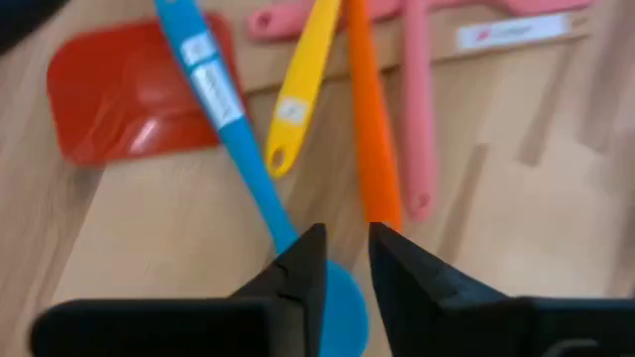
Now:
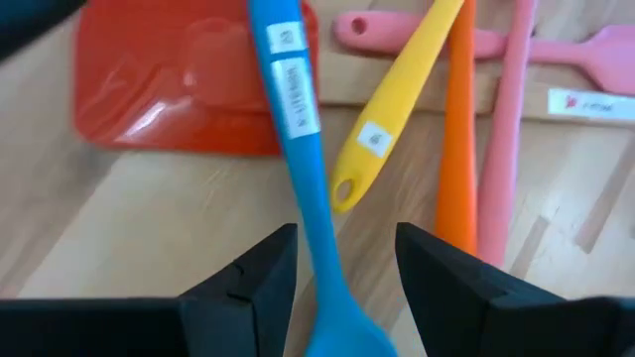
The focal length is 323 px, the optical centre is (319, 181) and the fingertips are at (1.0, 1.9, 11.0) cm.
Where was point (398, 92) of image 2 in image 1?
[302, 69]
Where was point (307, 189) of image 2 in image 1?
[246, 165]
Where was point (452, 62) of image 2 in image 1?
[350, 30]
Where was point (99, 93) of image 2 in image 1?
[77, 129]
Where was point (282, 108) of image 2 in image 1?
[209, 104]
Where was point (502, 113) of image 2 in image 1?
[408, 63]
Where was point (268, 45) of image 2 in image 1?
[186, 57]
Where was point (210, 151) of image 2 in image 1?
[170, 151]
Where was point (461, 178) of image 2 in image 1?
[375, 128]
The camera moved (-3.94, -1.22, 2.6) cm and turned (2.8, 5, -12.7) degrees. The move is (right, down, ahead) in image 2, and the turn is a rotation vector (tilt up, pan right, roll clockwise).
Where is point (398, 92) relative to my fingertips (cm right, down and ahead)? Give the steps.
In image 1: (302, 69)
Lens distortion: small
Corrected for the turn = (302, 69) rotated by (-2.8, -5, 12.7) degrees = (297, 82)
Disparity in x = 297 − 398 = -101 px
Pixels from centre = 297 − 319 = -22 px
Depth = (focal length × move right − pixels from centre × move ahead) ÷ disparity = (323 × (-3.94) − (-22) × 2.6) ÷ (-101) = (-1272.62 − (-57.2)) ÷ (-101) = -1215.42 ÷ (-101) = 12.0 cm
Right of the camera = (x − centre x) × depth ÷ focal length = (398 − 319) × 12.0 ÷ 323 = 2.9 cm
Down from the camera = (y − centre y) × depth ÷ focal length = (92 − 181) × 12.0 ÷ 323 = -3.3 cm
Offset = (right, down, depth) − fingertips = (2.9, -3.3, 12.0) − (1.0, 1.9, 11.0) = (1.9, -5.2, 1.0) cm
Between the fingers? no
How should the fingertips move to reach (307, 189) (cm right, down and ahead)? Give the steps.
In image 1: (246, 165)
Lens distortion: small
Corrected for the turn = (246, 165) rotated by (-2.8, -5, 12.7) degrees = (220, 161)
Disparity in x = 220 − 307 = -87 px
Pixels from centre = 220 − 319 = -99 px
Depth = (focal length × move right − pixels from centre × move ahead) ÷ disparity = (323 × (-3.94) − (-99) × 2.6) ÷ (-87) = (-1272.62 − (-257.4)) ÷ (-87) = -1015.22 ÷ (-87) = 11.7 cm
Right of the camera = (x − centre x) × depth ÷ focal length = (307 − 319) × 11.7 ÷ 323 = -0.4 cm
Down from the camera = (y − centre y) × depth ÷ focal length = (189 − 181) × 11.7 ÷ 323 = 0.3 cm
Offset = (right, down, depth) − fingertips = (-0.4, 0.3, 11.7) − (1.0, 1.9, 11.0) = (-1.4, -1.6, 0.7) cm
Between the fingers? maybe
